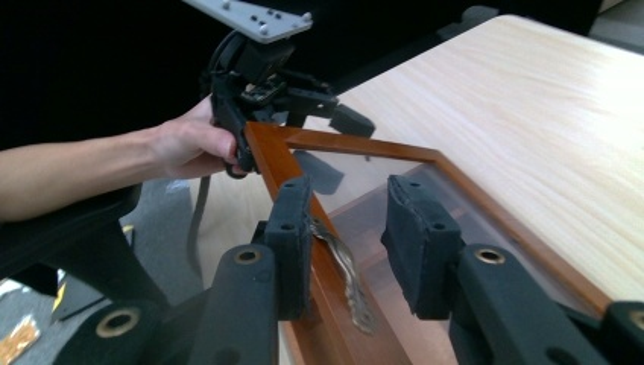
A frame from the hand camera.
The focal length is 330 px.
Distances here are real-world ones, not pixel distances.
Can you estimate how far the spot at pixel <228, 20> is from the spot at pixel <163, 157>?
14.8 centimetres
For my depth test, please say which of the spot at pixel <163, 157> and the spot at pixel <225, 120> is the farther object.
The spot at pixel <163, 157>
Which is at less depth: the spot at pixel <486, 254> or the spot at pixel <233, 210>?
The spot at pixel <486, 254>
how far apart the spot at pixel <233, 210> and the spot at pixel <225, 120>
21.5 centimetres
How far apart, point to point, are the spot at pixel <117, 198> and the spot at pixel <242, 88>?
22.9 centimetres
